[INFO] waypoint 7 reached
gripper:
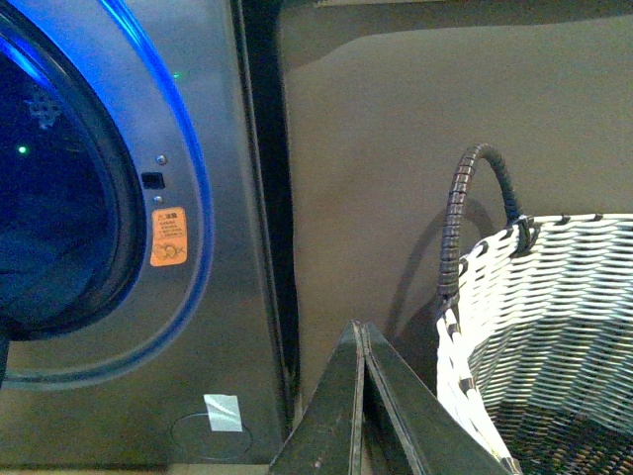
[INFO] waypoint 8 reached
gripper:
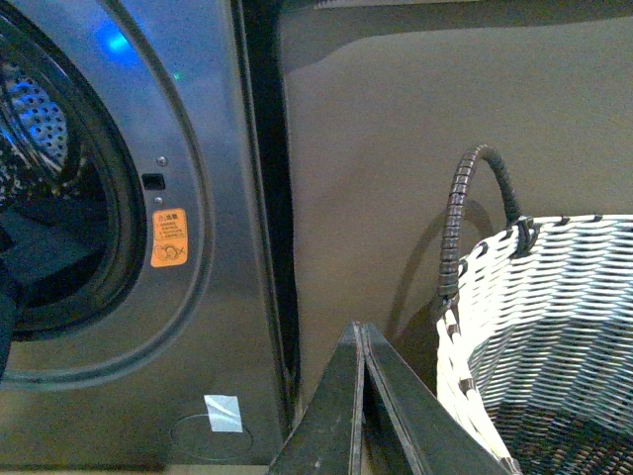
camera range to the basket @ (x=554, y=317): 39.2 cm.
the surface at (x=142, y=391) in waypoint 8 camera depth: 47.4 cm.
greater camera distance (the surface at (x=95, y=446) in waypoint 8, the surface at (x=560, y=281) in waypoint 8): The surface at (x=95, y=446) in waypoint 8.
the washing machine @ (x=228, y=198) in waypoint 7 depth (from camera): 34.7 cm.
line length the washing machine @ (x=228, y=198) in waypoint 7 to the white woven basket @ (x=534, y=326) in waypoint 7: 32.5 cm.
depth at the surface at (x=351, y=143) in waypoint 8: 33.6 cm.
